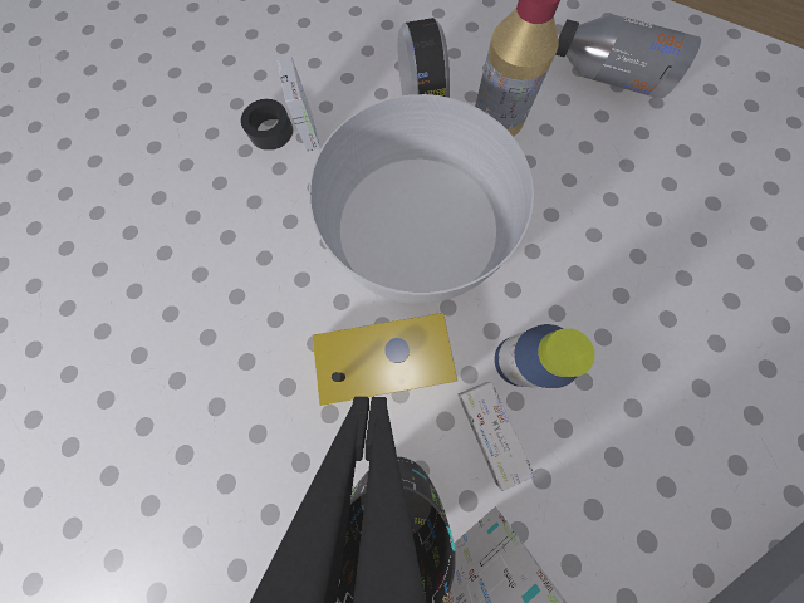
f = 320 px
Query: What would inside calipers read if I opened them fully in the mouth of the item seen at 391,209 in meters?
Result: 0.173 m
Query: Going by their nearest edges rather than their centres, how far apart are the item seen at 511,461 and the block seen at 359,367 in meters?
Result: 0.011 m
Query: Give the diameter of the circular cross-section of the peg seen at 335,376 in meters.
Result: 0.007 m
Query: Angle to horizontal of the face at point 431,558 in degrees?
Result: 87 deg
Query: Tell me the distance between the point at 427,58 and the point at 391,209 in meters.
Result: 0.130 m
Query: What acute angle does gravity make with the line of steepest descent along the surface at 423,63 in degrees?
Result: 55 deg
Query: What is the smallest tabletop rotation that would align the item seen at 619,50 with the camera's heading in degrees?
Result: 65 deg
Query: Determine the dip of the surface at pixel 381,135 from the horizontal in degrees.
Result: 83 deg
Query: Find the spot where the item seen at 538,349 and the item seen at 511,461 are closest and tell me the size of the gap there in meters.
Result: 0.013 m
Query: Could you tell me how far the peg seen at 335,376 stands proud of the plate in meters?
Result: 0.021 m
